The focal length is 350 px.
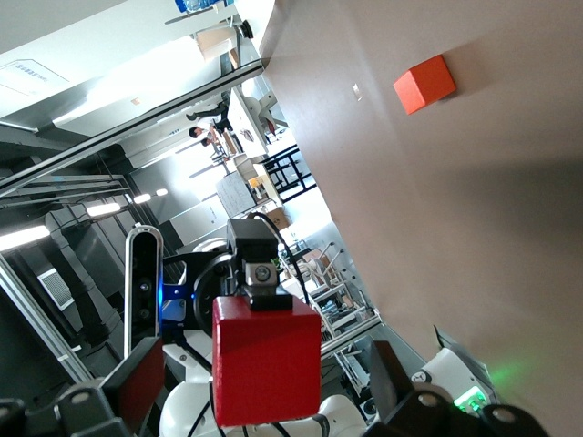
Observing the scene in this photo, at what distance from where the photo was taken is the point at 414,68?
0.428 meters

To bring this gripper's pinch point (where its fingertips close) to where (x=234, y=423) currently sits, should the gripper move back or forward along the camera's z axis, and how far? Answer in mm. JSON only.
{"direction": "forward", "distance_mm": 62}

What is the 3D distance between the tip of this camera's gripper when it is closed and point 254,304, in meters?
0.072

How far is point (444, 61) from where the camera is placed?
17.03 inches

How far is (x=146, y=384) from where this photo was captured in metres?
0.132

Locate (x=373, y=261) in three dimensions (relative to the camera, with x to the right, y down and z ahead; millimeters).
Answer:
(265, 140, 1180)

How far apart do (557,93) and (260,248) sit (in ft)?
1.003

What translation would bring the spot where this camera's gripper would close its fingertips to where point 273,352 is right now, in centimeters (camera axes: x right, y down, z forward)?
(-0.2, 2.6, 6.2)

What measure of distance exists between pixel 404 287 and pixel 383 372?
920 millimetres

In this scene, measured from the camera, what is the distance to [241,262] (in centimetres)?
27.2

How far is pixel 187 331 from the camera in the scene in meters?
0.364

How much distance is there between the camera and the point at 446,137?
1.647 feet

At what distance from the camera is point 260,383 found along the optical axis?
0.226 metres

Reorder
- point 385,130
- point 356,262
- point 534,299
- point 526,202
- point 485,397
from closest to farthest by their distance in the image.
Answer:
point 526,202, point 534,299, point 385,130, point 485,397, point 356,262

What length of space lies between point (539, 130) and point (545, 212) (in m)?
0.101

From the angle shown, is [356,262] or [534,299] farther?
[356,262]

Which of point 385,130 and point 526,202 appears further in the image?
point 385,130

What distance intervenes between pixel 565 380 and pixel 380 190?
0.478 m

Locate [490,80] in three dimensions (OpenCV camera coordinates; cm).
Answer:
(21.6, -15.3, 38.4)

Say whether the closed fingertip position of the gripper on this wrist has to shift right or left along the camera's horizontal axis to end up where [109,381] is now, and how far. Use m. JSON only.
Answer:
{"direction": "left", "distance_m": 0.049}

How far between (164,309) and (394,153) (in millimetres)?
500

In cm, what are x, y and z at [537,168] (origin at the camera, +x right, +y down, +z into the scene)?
(26.7, -5.6, 38.2)

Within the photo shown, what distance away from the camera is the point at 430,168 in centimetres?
58.0

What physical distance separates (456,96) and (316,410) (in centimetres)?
40.0

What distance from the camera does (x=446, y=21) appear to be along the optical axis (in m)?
0.401

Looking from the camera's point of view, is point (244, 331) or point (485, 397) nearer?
point (244, 331)

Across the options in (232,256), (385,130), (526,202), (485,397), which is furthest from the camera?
(485,397)
